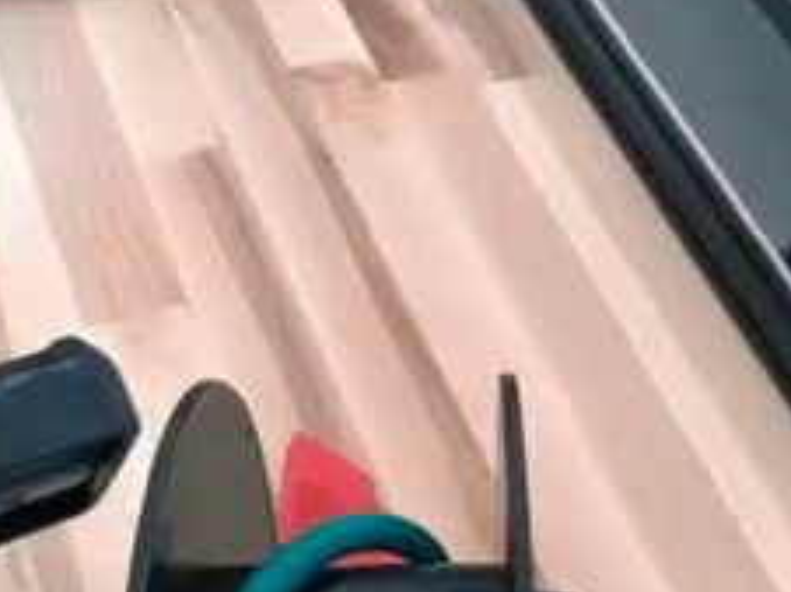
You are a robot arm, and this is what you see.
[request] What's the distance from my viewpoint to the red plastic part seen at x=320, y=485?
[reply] Its depth is about 36.4 cm.
